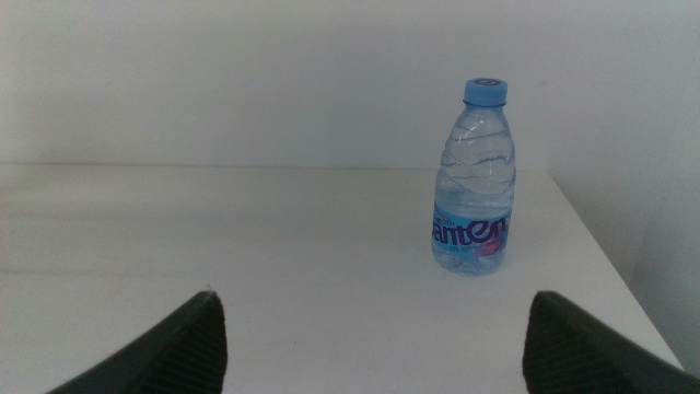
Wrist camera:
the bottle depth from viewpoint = 16 inches
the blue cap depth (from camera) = 15 inches
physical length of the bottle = 7 inches
